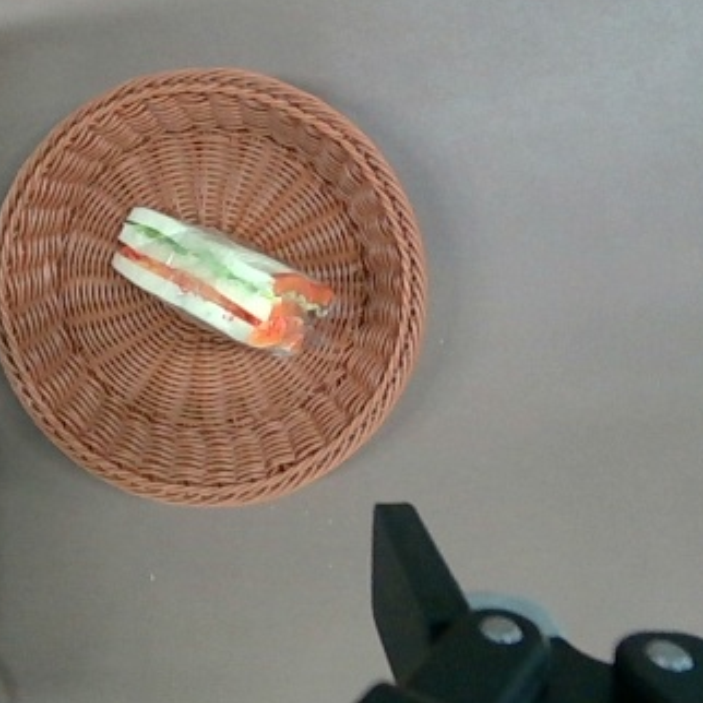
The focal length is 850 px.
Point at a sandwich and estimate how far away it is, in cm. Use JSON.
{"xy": [215, 278], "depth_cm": 52.0}
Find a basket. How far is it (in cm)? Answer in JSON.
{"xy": [92, 415], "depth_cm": 59.8}
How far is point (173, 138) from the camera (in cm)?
59.5
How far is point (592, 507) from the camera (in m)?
0.62
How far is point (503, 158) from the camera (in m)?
0.60
